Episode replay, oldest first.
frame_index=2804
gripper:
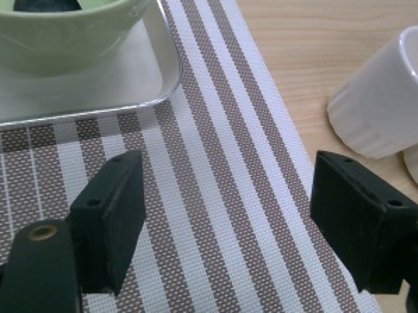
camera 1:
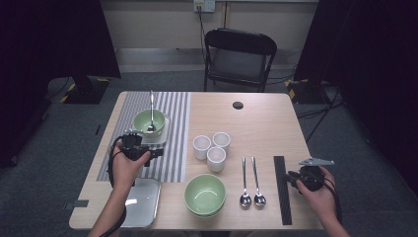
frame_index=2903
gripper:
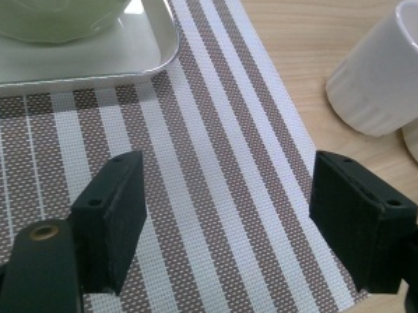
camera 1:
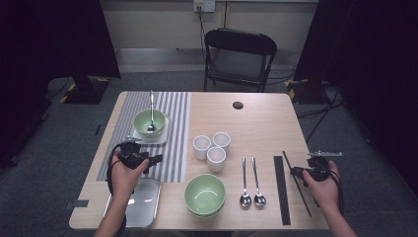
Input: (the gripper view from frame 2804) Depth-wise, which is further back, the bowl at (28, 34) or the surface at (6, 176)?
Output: the surface at (6, 176)
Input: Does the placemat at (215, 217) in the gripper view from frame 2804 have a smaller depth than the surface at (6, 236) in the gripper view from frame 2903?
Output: no
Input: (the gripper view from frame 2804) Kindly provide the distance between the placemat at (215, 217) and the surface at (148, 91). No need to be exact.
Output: 3 inches
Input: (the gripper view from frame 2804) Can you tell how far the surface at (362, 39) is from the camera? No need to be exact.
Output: 11 inches
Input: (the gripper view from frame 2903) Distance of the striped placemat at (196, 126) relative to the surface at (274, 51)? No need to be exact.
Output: 4 inches
